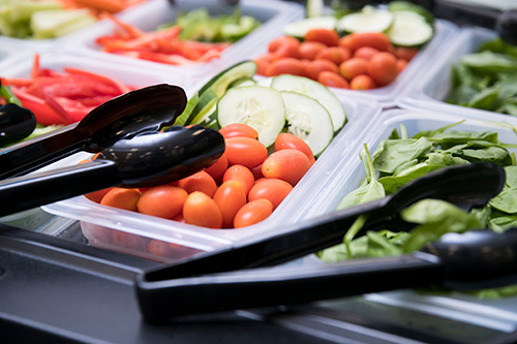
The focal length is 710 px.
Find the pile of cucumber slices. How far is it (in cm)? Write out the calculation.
Location: (268, 106)
Edge pixels: (193, 96), (344, 117)
Size in the image = sqrt((344 - 193)**2 + (117 - 96)**2) = 152 px
True size ~ 10.7 cm
Distance from the camera = focal length * true size / size in the image = 710 * 10.7 / 152 = 50.0 cm
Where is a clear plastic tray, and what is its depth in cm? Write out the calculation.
Location: (223, 237)
Edge pixels: (87, 237), (378, 113)
Size in the image = sqrt((378 - 87)**2 + (237 - 113)**2) = 316 px
True size ~ 18.4 cm
Distance from the camera = focal length * true size / size in the image = 710 * 18.4 / 316 = 41.3 cm
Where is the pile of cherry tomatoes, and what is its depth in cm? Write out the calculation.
Location: (224, 183)
Edge pixels: (88, 197), (313, 158)
Size in the image = sqrt((313 - 88)**2 + (197 - 158)**2) = 228 px
True size ~ 13.7 cm
Distance from the camera = focal length * true size / size in the image = 710 * 13.7 / 228 = 42.7 cm
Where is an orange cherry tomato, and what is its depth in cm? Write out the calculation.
Location: (162, 200)
Edge pixels: (137, 205), (186, 197)
Size in the image = sqrt((186 - 137)**2 + (205 - 197)**2) = 50 px
True size ~ 2.9 cm
Distance from the camera = focal length * true size / size in the image = 710 * 2.9 / 50 = 41.2 cm
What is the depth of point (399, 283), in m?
0.328
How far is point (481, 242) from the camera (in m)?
0.330
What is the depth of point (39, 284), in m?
0.377
